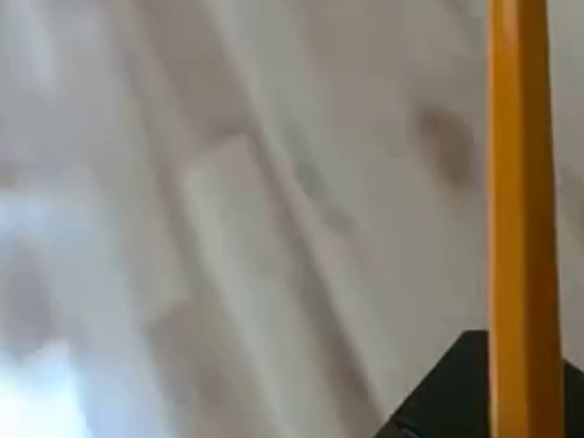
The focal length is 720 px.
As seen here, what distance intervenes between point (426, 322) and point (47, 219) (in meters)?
0.203

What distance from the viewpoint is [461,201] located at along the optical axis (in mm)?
244

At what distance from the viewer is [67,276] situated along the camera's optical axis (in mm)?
353

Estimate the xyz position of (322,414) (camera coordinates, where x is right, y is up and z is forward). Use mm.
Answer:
(12, -72, 264)

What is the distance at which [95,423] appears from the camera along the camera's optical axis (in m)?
0.329

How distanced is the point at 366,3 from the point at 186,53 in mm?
90

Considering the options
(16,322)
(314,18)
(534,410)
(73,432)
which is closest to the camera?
(534,410)

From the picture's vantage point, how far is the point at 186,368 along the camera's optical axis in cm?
30.4

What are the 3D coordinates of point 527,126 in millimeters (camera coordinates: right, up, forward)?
(27, 11, 79)

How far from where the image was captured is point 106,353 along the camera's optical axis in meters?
0.331

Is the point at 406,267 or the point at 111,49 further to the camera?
the point at 111,49

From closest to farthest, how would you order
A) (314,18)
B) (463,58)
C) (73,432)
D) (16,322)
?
(463,58)
(314,18)
(73,432)
(16,322)

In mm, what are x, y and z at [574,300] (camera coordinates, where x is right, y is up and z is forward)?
(90, -26, 216)

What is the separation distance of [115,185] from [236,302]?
0.088m

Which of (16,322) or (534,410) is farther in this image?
(16,322)

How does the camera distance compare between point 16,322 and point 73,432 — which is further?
point 16,322

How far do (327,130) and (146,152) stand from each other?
0.306 ft

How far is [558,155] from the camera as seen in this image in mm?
226

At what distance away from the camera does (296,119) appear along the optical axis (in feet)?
0.953

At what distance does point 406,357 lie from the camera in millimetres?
248

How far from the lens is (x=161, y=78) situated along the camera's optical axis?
0.336 metres

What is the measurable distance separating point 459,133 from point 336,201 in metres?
0.055

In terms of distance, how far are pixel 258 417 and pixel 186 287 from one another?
64 millimetres
